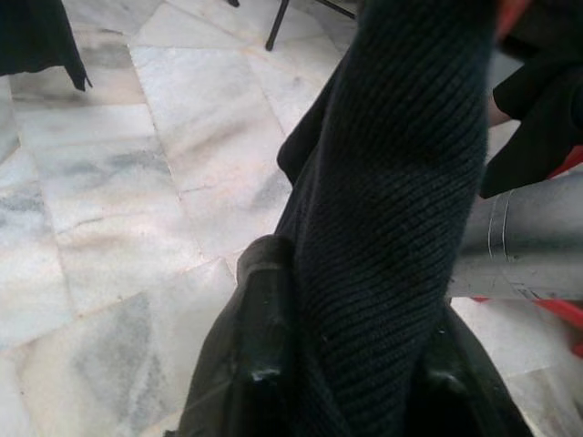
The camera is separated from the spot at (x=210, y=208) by 35 inches.
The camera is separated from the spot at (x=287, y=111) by 42 inches.
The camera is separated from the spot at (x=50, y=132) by 35 inches.
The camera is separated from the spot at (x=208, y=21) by 46 inches.
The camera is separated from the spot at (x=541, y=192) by 11 inches.
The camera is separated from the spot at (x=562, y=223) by 10 inches.
